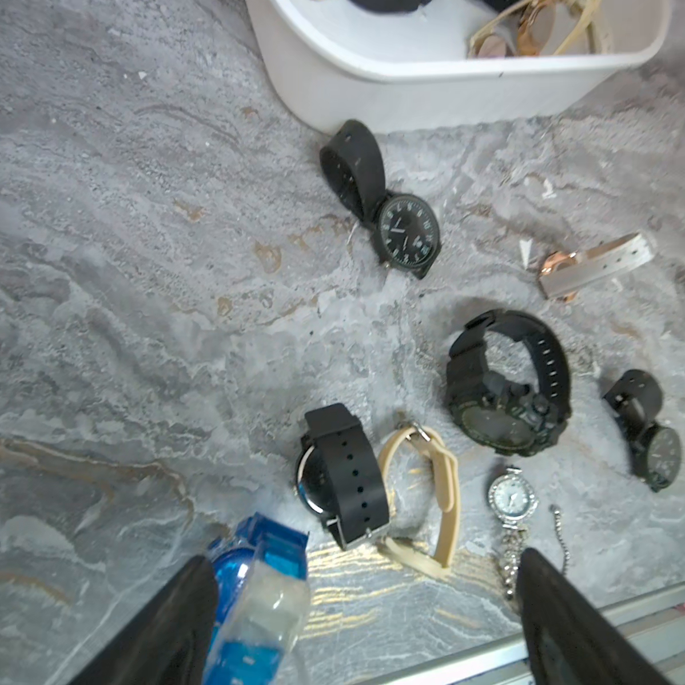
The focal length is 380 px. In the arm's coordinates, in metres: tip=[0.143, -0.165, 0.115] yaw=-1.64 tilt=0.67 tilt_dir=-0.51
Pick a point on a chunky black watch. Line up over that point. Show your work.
Chunky black watch: pixel (339, 480)
Where the gripper would land: (302, 486)
Gap right in the image ≈ 0.007 m
Gap up in the image ≈ 0.010 m
Image right, in the arm's axes = (cos(yaw), sin(yaw)) = (cos(-1.64), sin(-1.64)) = (-0.069, -0.998)
Image up, in the arm's axes = (-sin(yaw), cos(yaw)) = (0.998, -0.069)
Move = gap right × image right + gap up × image up = 0.007 × (-0.069, -0.998) + 0.010 × (0.998, -0.069) = (0.009, -0.008) m
Target = tip + move = (0.143, -0.165) + (0.009, -0.008) = (0.152, -0.173) m
Length of the move = √(0.009² + (-0.008)²) = 0.012 m
Lined up to begin with (within 0.02 m)? 0.012 < 0.02, so yes
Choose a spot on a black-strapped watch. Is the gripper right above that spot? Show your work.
Black-strapped watch: pixel (514, 420)
Where the gripper would land: (302, 486)
Gap right in the image ≈ 0.097 m
Gap up in the image ≈ 0.030 m
Image right, in the arm's axes = (cos(yaw), sin(yaw)) = (cos(-1.64), sin(-1.64)) = (-0.069, -0.998)
Image up, in the arm's axes = (-sin(yaw), cos(yaw)) = (0.998, -0.069)
Move = gap right × image right + gap up × image up = 0.097 × (-0.069, -0.998) + 0.030 × (0.998, -0.069) = (0.023, -0.099) m
Target = tip + move = (0.143, -0.165) + (0.023, -0.099) = (0.166, -0.264) m
Length of the move = √(0.023² + (-0.099)²) = 0.102 m
Lined up (within 0.02 m)? 0.102 ≥ 0.02, so no
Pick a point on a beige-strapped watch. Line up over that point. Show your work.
Beige-strapped watch: pixel (427, 441)
Where the gripper would land: (302, 486)
Gap right in the image ≈ 0.062 m
Gap up in the image ≈ 0.019 m
Image right, in the arm's axes = (cos(yaw), sin(yaw)) = (cos(-1.64), sin(-1.64)) = (-0.069, -0.998)
Image up, in the arm's axes = (-sin(yaw), cos(yaw)) = (0.998, -0.069)
Move = gap right × image right + gap up × image up = 0.062 × (-0.069, -0.998) + 0.019 × (0.998, -0.069) = (0.015, -0.063) m
Target = tip + move = (0.143, -0.165) + (0.015, -0.063) = (0.158, -0.228) m
Length of the move = √(0.015² + (-0.063)²) = 0.065 m
Lined up to begin with (within 0.02 m)? 0.065 ≥ 0.02, so no
